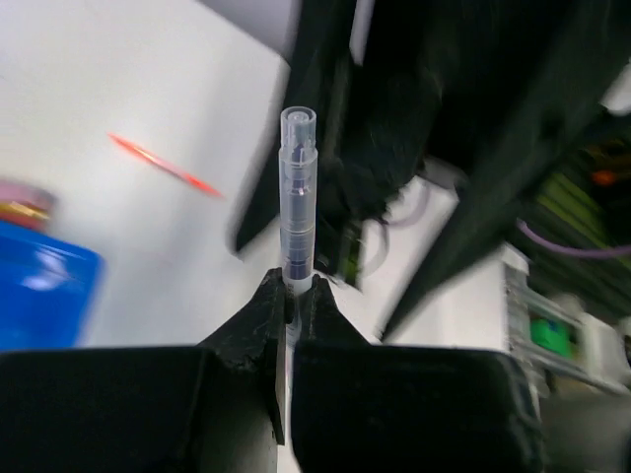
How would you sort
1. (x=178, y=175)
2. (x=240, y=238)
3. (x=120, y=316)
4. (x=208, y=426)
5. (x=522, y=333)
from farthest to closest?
(x=522, y=333) > (x=178, y=175) > (x=120, y=316) > (x=240, y=238) > (x=208, y=426)

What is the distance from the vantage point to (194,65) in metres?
0.55

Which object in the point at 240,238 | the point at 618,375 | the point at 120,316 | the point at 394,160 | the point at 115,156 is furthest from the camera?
the point at 618,375

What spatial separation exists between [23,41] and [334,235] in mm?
440

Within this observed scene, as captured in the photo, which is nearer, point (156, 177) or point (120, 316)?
point (120, 316)

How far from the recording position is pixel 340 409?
0.03 meters

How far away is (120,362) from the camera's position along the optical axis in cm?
3.3

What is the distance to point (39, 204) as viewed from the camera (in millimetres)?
352

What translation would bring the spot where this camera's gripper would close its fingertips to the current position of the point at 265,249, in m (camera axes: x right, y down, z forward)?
(-0.061, -0.004, 0.373)

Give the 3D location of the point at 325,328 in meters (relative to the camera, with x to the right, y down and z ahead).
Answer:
(0.002, 0.021, 0.091)

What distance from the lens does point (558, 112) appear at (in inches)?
4.44

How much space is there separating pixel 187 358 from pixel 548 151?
0.13 m

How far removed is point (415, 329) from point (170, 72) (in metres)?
0.53

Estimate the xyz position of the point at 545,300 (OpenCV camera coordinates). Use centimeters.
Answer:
(52.1, 13.6, 87.0)

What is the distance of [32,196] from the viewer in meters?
0.35

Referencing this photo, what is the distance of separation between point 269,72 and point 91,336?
46.3cm

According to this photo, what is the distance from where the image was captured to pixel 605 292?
10.021 feet

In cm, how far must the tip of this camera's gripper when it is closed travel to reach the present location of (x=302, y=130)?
7.2

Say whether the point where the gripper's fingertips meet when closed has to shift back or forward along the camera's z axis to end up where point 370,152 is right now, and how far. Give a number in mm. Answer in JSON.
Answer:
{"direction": "forward", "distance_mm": 29}

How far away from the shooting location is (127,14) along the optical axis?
1.670ft

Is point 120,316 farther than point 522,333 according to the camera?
No

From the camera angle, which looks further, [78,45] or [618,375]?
[618,375]

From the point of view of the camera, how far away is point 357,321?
57.4cm

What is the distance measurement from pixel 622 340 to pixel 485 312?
0.41 metres

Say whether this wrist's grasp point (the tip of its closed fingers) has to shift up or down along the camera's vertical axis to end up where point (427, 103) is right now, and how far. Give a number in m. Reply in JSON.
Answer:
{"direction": "up", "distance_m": 0.071}

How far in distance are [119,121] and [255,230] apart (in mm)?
401

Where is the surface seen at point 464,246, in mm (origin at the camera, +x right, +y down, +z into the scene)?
(51, 2, 131)
